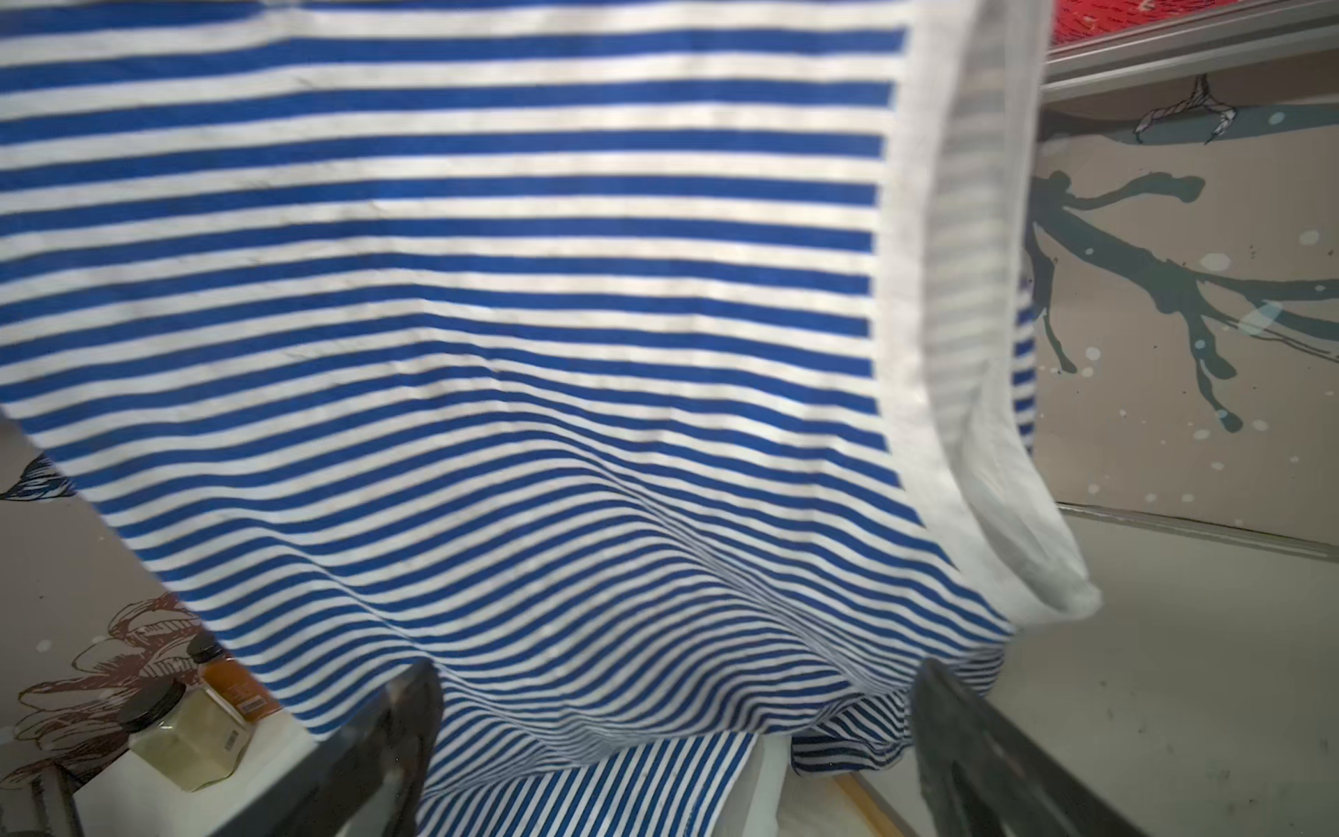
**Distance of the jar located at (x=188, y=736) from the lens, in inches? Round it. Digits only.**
17

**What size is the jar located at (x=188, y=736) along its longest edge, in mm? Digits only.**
112

